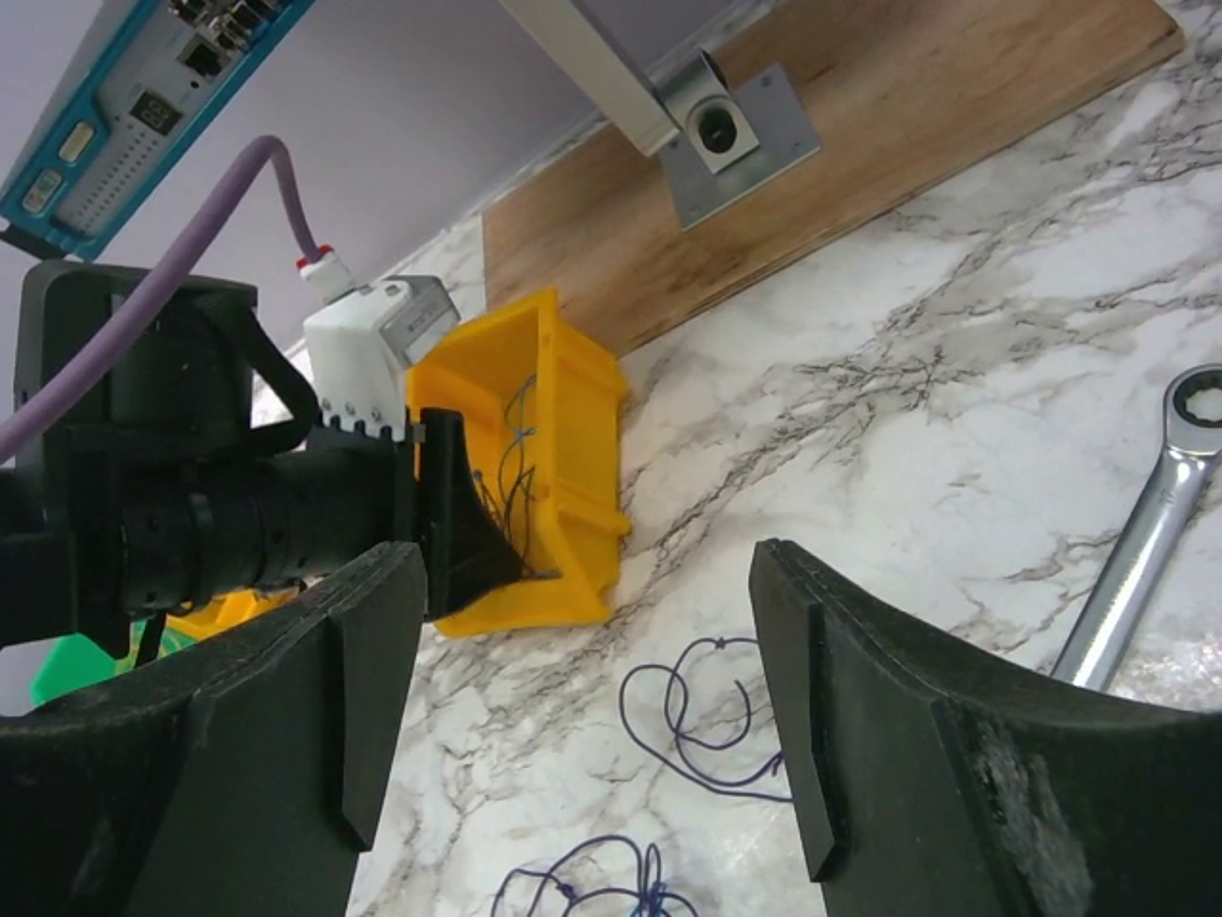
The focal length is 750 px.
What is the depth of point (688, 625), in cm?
39.4
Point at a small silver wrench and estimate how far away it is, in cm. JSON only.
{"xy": [1093, 654], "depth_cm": 28.5}
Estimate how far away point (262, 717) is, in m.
0.085
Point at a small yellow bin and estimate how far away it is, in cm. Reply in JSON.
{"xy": [478, 373], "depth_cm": 49.9}
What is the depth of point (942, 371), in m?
0.372
